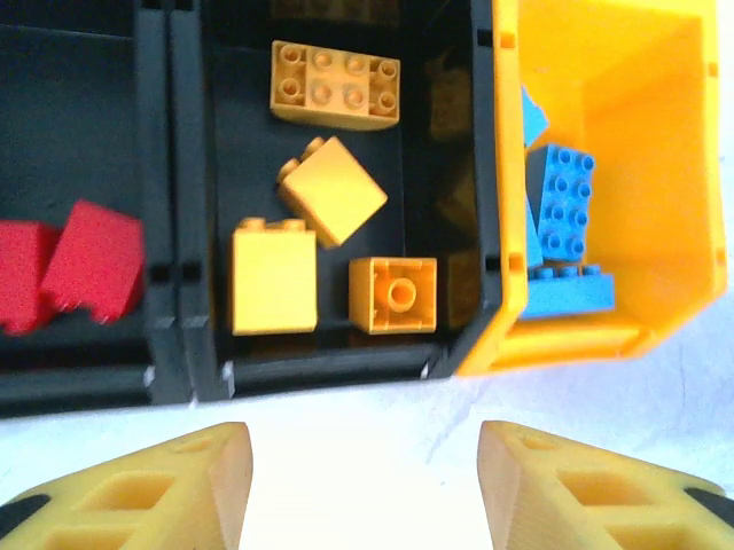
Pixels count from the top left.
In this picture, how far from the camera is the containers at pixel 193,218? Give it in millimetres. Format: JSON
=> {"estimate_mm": 147}
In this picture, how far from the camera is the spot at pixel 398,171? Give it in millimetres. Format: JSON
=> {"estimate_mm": 246}
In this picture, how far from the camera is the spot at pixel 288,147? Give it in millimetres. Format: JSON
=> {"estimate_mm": 232}
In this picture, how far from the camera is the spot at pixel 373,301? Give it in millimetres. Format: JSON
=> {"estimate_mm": 198}
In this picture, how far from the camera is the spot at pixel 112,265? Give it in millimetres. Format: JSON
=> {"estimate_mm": 180}
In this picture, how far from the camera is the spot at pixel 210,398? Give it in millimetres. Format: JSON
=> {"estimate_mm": 188}
